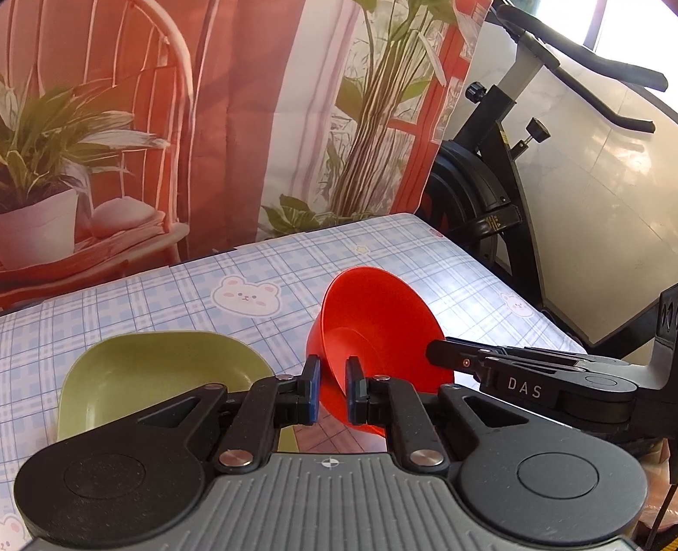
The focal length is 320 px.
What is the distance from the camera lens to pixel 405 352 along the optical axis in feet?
0.751

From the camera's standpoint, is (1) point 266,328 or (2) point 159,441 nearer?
(2) point 159,441

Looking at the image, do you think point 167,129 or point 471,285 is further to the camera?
point 471,285

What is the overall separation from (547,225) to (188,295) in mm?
971

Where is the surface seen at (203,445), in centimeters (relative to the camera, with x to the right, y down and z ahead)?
(-3.4, 4.2, 6.8)

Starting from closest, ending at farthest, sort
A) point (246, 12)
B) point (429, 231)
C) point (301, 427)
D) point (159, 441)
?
point (159, 441)
point (301, 427)
point (246, 12)
point (429, 231)

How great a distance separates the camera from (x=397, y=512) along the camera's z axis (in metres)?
0.043

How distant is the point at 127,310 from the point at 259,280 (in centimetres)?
14.0

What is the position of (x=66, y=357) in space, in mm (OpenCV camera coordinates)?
(-232, 68, 197)

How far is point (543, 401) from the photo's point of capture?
128mm

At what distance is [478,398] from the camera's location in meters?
0.083

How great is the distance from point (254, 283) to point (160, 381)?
0.497 feet

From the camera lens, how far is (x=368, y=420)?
102mm

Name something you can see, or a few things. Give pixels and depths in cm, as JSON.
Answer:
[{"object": "black exercise bike", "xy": [502, 196], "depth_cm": 66.2}, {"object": "printed backdrop", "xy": [207, 101], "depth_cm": 31.8}, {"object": "green plate", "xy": [159, 374], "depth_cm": 19.3}, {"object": "red bowl", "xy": [380, 331], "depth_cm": 23.0}]

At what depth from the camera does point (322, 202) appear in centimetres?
56.0

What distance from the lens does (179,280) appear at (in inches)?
11.93

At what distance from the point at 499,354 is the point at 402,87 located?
45.7 centimetres

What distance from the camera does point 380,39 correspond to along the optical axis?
1.248ft
